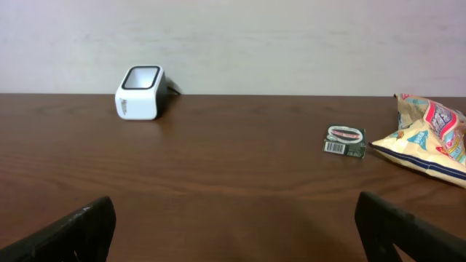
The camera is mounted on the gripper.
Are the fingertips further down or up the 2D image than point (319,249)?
up
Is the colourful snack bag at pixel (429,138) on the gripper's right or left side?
right
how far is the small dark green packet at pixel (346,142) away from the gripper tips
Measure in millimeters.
around 356 millimeters
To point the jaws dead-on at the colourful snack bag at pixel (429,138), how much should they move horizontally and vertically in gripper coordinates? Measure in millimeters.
right by 299 millimeters and down by 87 millimeters
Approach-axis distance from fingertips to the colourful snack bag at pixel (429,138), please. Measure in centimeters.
around 24.6 centimeters
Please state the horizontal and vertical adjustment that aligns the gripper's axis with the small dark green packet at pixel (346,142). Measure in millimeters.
right by 191 millimeters and down by 111 millimeters
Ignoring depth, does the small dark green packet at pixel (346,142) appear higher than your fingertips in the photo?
yes
